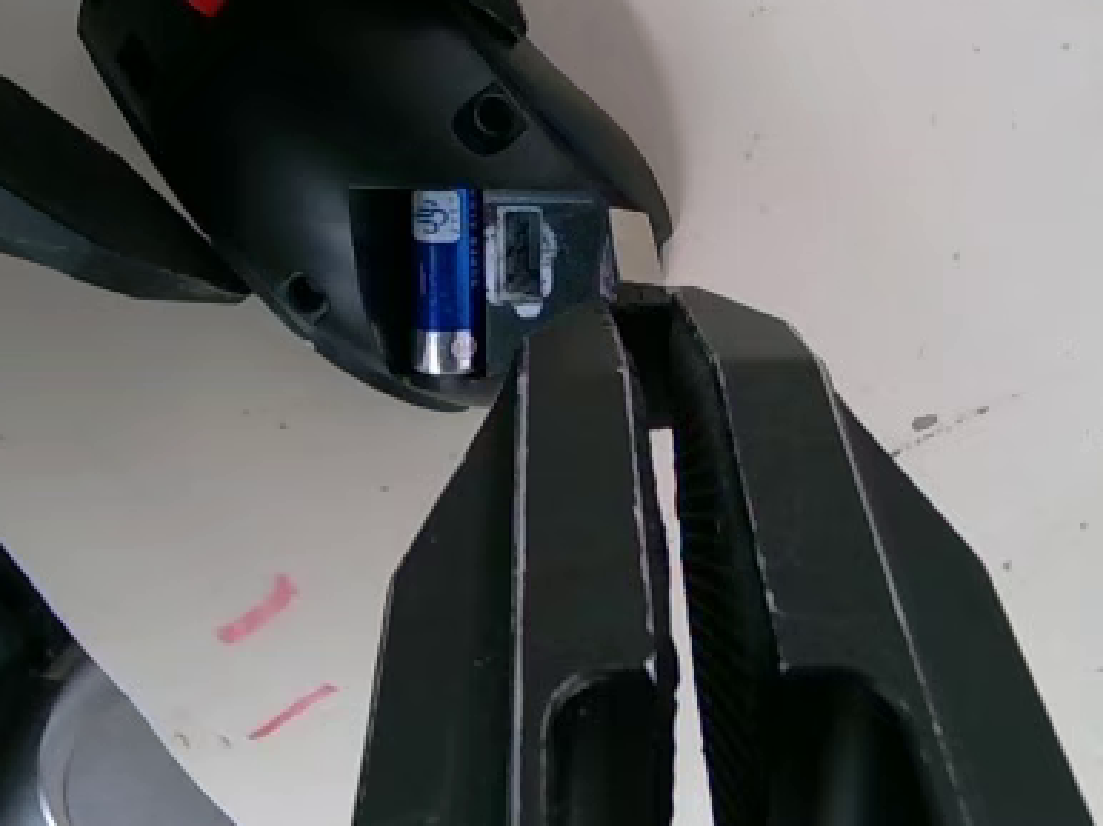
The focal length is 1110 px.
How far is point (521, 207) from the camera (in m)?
0.17
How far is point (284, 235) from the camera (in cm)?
17.5
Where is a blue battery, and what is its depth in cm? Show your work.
Location: (447, 227)
Endpoints: (445, 189), (448, 375)
Size in the image = √((448 − 445)² + (375 − 189)²) = 186 px
Real size ≈ 2.9 cm
Depth = focal length × real size ÷ size in the image = 1110 × 2.9 ÷ 186 = 17.3 cm
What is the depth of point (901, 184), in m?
0.18
